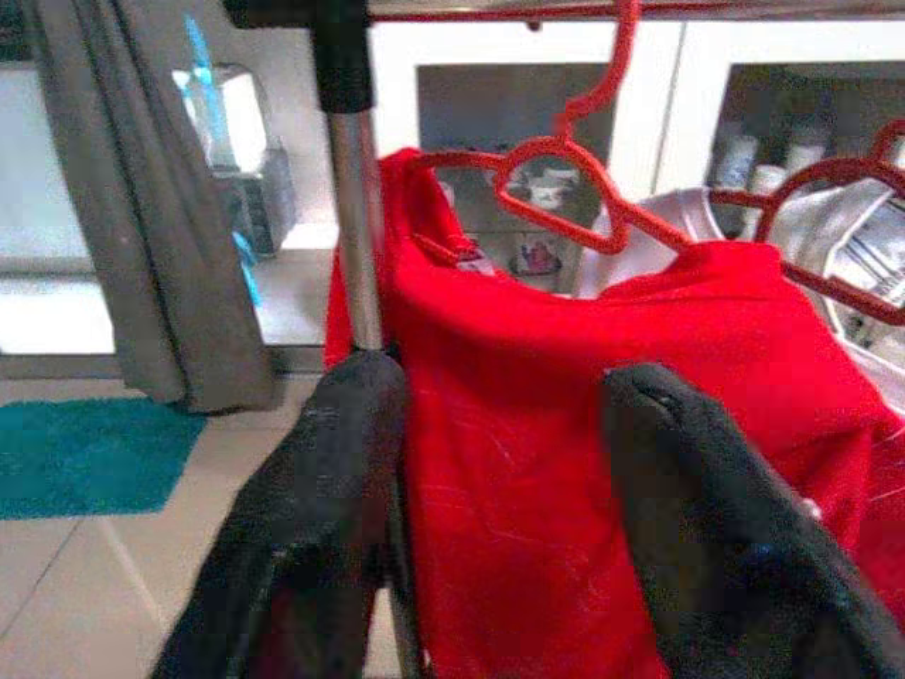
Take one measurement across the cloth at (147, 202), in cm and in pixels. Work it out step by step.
True size ~ 23.4 cm
Endpoints: (80, 223), (214, 182)
Apparent size = sqrt((214 - 80)**2 + (223 - 182)**2) = 140 px
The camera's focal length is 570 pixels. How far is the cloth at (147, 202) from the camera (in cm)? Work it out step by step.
Depth = focal length * true size / apparent size = 570 * 23.4 / 140 = 95.3 cm
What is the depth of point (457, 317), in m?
0.23
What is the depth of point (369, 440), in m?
0.07
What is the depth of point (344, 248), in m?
0.23
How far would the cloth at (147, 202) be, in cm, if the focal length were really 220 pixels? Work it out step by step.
Depth = focal length * true size / apparent size = 220 * 23.4 / 140 = 36.8 cm
